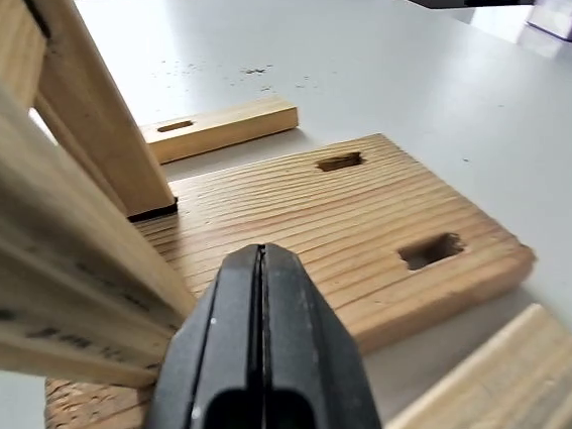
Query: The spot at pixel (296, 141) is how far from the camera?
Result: around 27.5 cm
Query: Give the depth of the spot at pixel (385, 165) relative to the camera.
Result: around 21.3 cm
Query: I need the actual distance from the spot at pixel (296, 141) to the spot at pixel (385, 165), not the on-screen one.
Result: around 9.0 cm
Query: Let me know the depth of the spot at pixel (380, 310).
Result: around 13.3 cm
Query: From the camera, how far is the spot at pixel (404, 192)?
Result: around 19.2 cm
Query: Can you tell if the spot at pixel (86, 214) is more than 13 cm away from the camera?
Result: no
